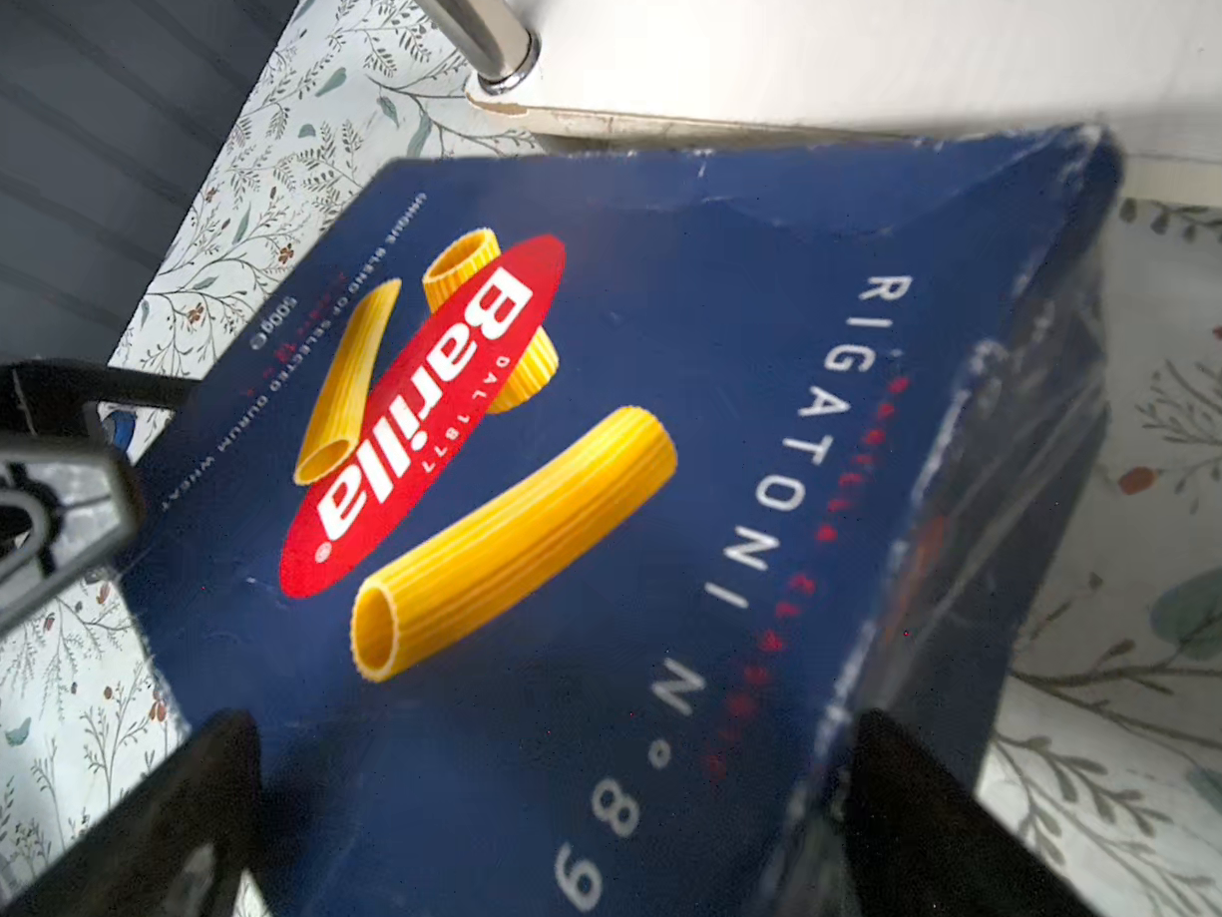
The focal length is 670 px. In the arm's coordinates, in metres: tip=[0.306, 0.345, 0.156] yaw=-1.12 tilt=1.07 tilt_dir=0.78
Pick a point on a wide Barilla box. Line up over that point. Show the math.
Wide Barilla box: at (612, 486)
Going straight down, the gripper lands at: (541, 749)
Offset right in the picture: about 0.015 m
Offset up in the picture: about 0.032 m
Picture right, in the arm's axes = (cos(yaw), sin(yaw)) = (cos(-1.12), sin(-1.12)) = (0.436, -0.900)
Picture up, in the arm's axes = (-sin(yaw), cos(yaw)) = (0.900, 0.436)
Move = offset right * picture right + offset up * picture up = 0.015 * (0.436, -0.900) + 0.032 * (0.900, 0.436) = (0.035, 0.000) m
New position = tip + move = (0.306, 0.345) + (0.035, 0.000) = (0.341, 0.345) m
Distance to move = sqrt(0.035^2 + 0.000^2) = 0.035 m
Lined up already (within 0.02 m)? 0.035 >= 0.02, so no
